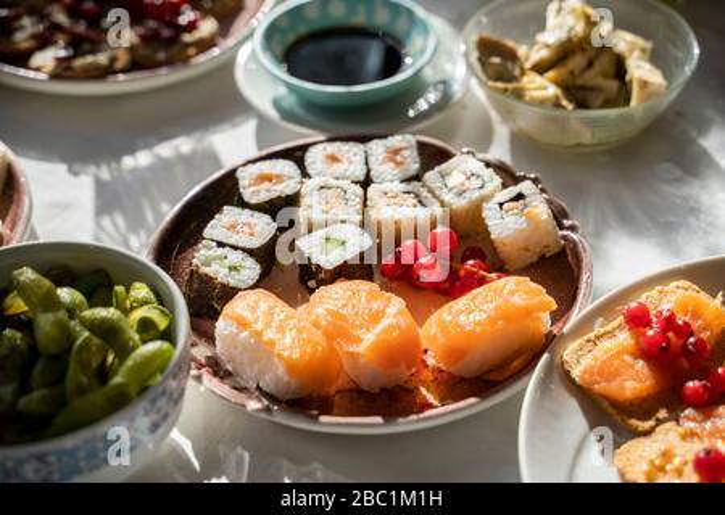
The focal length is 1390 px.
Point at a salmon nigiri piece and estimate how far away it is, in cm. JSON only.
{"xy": [488, 327], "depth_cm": 62.6}
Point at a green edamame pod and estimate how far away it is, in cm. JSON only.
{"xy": [44, 311], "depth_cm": 59.9}
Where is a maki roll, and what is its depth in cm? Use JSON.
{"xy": [521, 226], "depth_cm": 69.2}
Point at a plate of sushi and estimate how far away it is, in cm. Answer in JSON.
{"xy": [371, 282], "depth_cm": 68.4}
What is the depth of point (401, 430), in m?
0.617
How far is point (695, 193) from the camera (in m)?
0.765
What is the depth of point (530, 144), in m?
0.802
